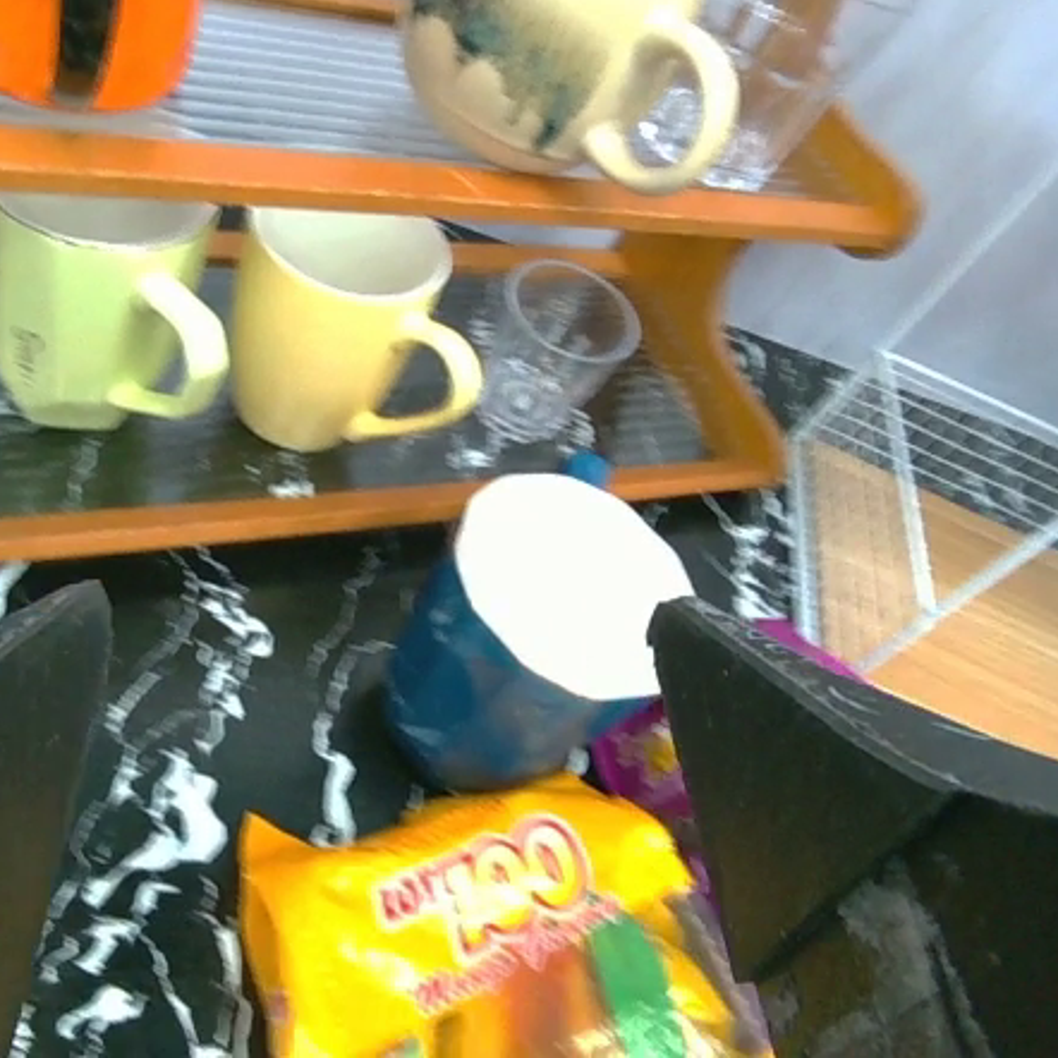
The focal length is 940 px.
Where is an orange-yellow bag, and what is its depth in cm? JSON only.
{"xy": [499, 927], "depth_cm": 28.1}
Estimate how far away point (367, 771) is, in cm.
35.6
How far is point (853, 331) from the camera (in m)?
0.635
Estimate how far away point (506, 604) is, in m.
0.282
